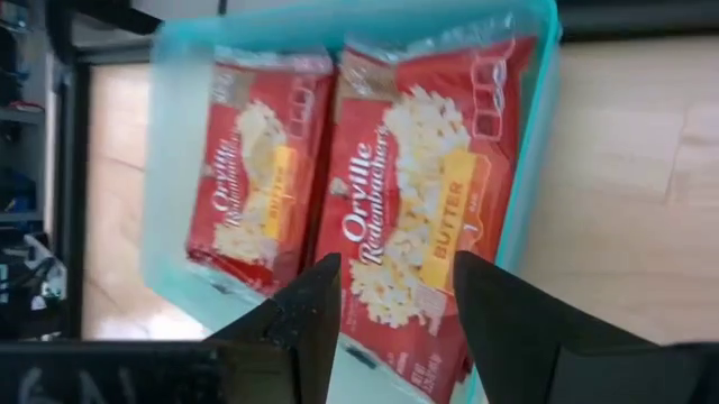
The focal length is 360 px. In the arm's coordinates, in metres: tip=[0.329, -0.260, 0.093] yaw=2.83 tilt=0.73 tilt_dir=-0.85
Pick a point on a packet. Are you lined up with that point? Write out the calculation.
Packet: pixel (271, 84)
Where the gripper would land if it went straight down: (467, 247)
Gap right in the picture: about -0.132 m
Gap up in the picture: about 0.095 m
Picture right, in the arm's axes = (cos(yaw), sin(yaw)) = (cos(2.83), sin(2.83)) = (-0.952, 0.307)
Picture up, in the arm's axes = (-sin(yaw), cos(yaw)) = (-0.307, -0.952)
Move = gap right * picture right + gap up * picture up = -0.132 * (-0.952, 0.307) + 0.095 * (-0.307, -0.952) = (0.096, -0.131) m
Target = tip + move = (0.329, -0.260) + (0.096, -0.131) = (0.425, -0.391) m
Length of the move = sqrt(0.096^2 + (-0.131)^2) = 0.162 m
Lined up (within 0.02 m)? 0.162 >= 0.02, so no
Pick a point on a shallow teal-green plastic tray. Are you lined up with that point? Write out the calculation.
Shallow teal-green plastic tray: pixel (306, 26)
Where the gripper would land if it went straight down: (467, 247)
Gap right in the picture: about -0.082 m
Gap up in the picture: about 0.112 m
Picture right, in the arm's axes = (cos(yaw), sin(yaw)) = (cos(2.83), sin(2.83)) = (-0.952, 0.307)
Picture up, in the arm's axes = (-sin(yaw), cos(yaw)) = (-0.307, -0.952)
Move = gap right * picture right + gap up * picture up = -0.082 * (-0.952, 0.307) + 0.112 * (-0.307, -0.952) = (0.044, -0.132) m
Target = tip + move = (0.329, -0.260) + (0.044, -0.132) = (0.373, -0.392) m
Length of the move = sqrt(0.044^2 + (-0.132)^2) = 0.139 m
Lined up (within 0.02 m)? 0.139 >= 0.02, so no
